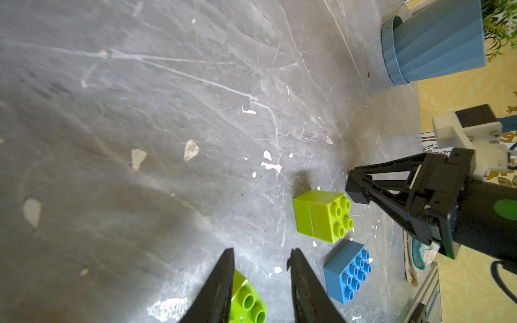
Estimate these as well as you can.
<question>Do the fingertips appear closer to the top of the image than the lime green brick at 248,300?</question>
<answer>yes</answer>
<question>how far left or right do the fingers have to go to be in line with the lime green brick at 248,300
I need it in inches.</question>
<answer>left 0.3</answer>
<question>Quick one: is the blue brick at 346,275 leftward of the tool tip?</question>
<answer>no</answer>
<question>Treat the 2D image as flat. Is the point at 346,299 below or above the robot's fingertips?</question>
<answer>below</answer>
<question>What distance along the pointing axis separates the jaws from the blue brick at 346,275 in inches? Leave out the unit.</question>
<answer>2.1</answer>
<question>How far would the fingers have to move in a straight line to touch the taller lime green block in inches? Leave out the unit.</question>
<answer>3.0</answer>
